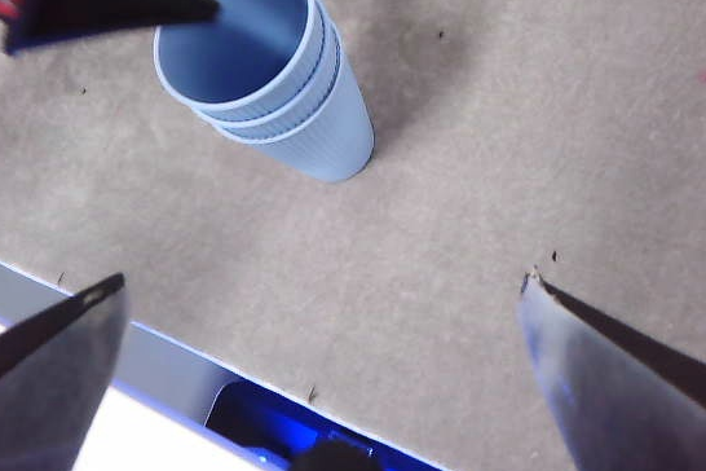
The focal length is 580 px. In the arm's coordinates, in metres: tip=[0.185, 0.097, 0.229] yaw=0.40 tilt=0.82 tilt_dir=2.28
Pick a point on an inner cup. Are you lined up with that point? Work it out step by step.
Inner cup: at (219, 61)
Where the gripper would land, going straight down: (444, 371)
Error right in the image ≈ -0.091 m
Error up in the image ≈ 0.146 m
Image right, in the arm's axes = (cos(yaw), sin(yaw)) = (cos(0.40), sin(0.40)) = (0.921, 0.389)
Image up, in the arm's axes = (-sin(yaw), cos(yaw)) = (-0.389, 0.921)
Move = error right * image right + error up * image up = -0.091 * (0.921, 0.389) + 0.146 * (-0.389, 0.921) = (-0.141, 0.099) m
New position = tip + move = (0.185, 0.097) + (-0.141, 0.099) = (0.044, 0.196) m
Length of the move = sqrt((-0.141)^2 + 0.099^2) = 0.172 m
Lined up (within 0.02 m)? 0.172 >= 0.02, so no
